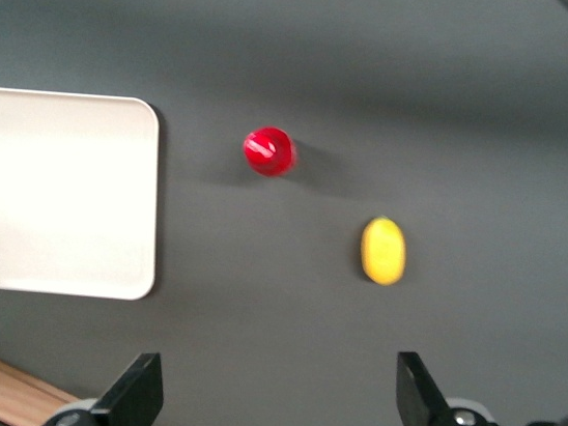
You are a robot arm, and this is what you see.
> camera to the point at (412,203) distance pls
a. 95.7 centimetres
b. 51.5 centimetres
b
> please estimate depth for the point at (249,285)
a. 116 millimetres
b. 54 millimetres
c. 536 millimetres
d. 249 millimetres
c
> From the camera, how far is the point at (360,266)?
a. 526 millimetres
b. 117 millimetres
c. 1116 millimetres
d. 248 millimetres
a
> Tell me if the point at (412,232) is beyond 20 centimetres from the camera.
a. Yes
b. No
a
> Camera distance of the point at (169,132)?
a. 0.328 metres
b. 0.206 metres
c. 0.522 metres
c
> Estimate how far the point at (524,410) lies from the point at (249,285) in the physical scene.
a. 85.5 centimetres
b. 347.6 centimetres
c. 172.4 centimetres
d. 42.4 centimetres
d
